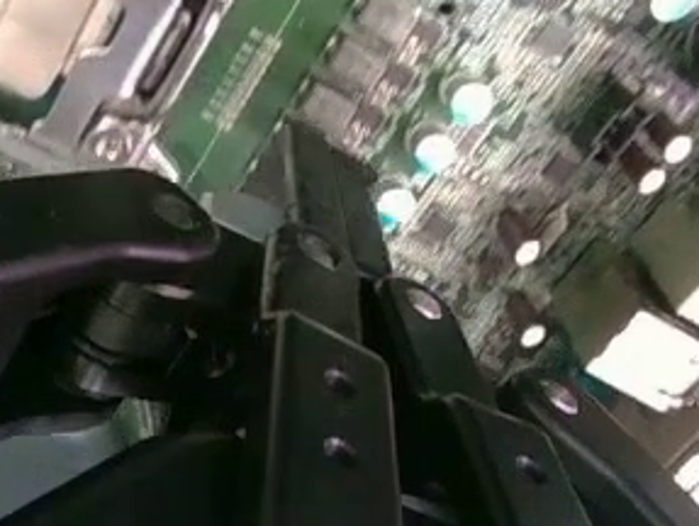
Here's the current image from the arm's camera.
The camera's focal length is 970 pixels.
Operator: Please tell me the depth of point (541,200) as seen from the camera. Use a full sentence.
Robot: Point (541,200) is at a depth of 8.5 inches.
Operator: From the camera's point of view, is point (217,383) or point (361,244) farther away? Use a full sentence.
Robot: Given point (361,244) and point (217,383), the farther one from the lens is point (361,244).
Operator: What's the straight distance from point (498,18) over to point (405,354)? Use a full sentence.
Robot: The straight-line distance between point (498,18) and point (405,354) is 3.9 inches.
